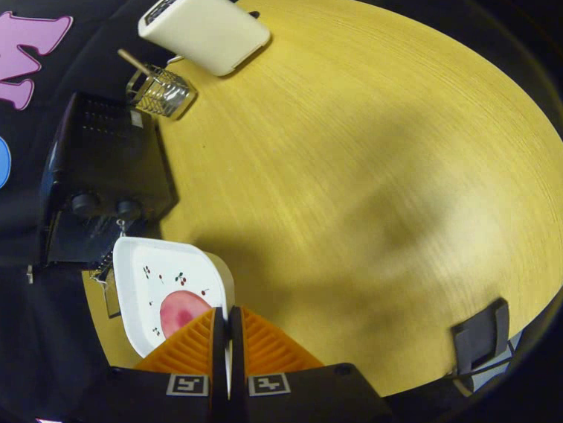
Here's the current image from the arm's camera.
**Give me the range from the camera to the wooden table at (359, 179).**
21.7 centimeters.

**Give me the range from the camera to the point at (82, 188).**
21.3 centimeters.

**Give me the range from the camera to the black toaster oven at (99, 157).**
24.9 centimeters.

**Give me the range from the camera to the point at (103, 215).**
26.2 centimeters.

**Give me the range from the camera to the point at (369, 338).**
19.8 centimeters.

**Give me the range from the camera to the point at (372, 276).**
20.5 centimeters.

